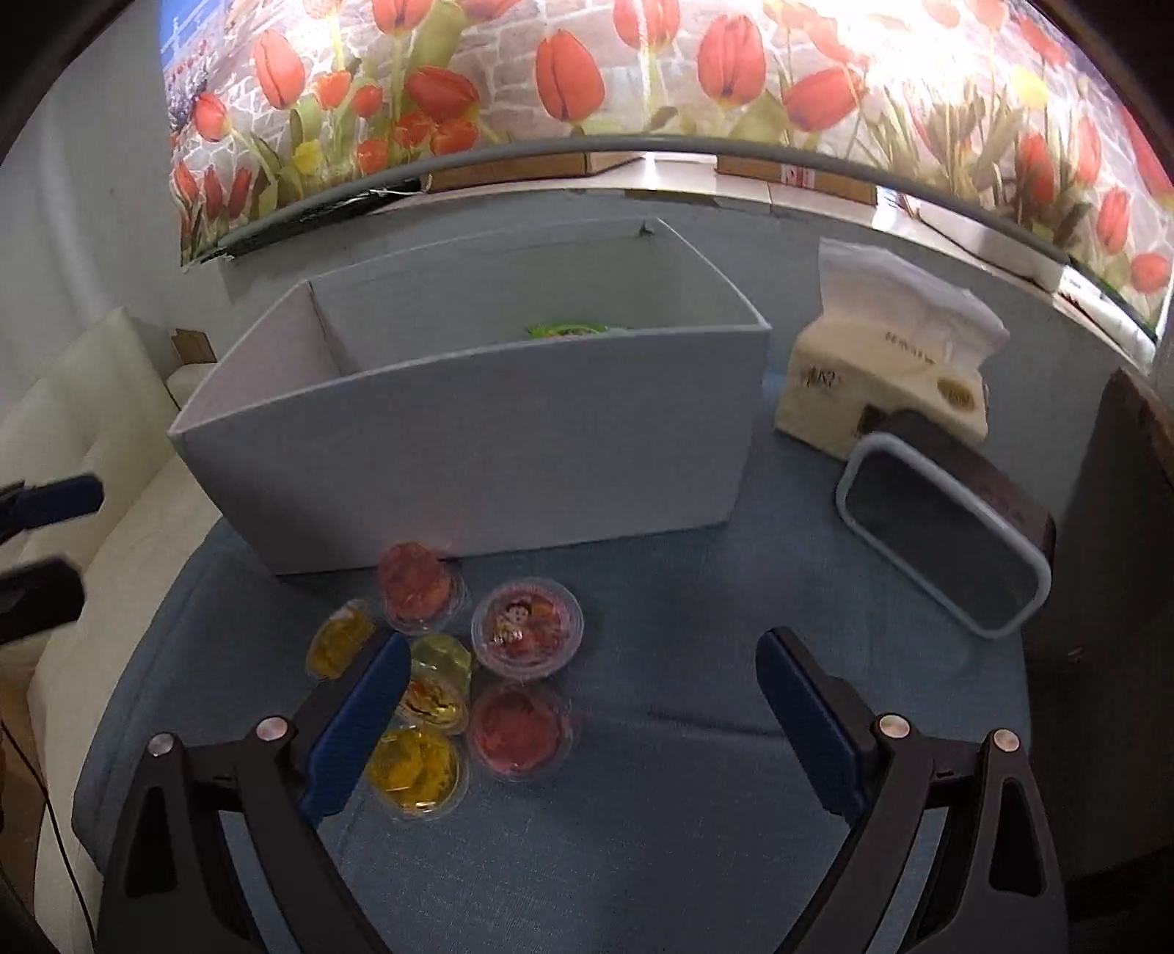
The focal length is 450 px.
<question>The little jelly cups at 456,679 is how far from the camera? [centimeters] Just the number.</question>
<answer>17.3</answer>
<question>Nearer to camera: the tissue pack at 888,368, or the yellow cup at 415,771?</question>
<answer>yellow cup</answer>
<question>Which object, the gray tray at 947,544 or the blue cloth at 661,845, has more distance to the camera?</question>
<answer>gray tray</answer>
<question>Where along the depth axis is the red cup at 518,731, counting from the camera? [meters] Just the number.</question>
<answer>0.159</answer>
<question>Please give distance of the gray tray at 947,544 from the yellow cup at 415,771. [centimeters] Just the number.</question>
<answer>27.3</answer>
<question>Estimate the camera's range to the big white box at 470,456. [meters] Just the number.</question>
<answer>0.190</answer>
